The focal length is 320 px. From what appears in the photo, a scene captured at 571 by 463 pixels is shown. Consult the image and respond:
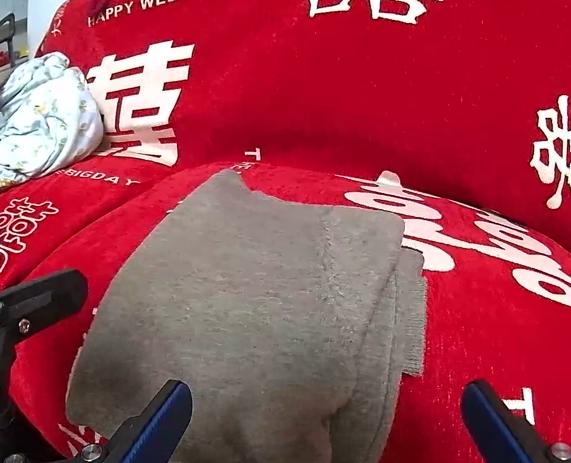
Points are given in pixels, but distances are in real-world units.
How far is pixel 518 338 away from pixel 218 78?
0.621 meters

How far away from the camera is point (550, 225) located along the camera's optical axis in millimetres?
424

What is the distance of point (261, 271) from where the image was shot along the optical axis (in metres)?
0.209

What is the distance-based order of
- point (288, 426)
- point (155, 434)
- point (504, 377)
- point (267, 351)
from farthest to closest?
point (504, 377)
point (267, 351)
point (288, 426)
point (155, 434)

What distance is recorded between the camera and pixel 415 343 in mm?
180

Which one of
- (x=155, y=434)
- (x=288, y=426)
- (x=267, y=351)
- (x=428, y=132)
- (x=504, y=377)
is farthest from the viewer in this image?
(x=428, y=132)

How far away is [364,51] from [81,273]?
0.512 metres

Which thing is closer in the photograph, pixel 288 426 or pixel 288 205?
pixel 288 426

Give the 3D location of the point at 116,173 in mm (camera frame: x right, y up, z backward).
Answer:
(-330, 126, -567)

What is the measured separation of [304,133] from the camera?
52.9 centimetres

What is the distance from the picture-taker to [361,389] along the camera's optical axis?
0.483 ft

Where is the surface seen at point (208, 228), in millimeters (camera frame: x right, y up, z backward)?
(-62, 4, -255)

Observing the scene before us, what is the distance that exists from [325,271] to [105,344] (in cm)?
15.3

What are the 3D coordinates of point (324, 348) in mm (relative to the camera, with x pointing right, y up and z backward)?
(20, -61, -160)

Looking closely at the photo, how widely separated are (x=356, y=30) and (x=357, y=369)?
1.713 feet

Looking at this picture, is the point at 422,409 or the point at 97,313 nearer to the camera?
the point at 422,409

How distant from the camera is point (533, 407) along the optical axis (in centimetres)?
15.8

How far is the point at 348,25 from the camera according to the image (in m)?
0.463

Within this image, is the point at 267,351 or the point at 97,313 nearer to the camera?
the point at 267,351

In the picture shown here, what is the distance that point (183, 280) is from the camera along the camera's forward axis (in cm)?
20.4

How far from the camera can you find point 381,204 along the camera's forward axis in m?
0.434

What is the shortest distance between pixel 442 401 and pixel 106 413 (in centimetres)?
21.5

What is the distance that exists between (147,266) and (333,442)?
16.9 cm
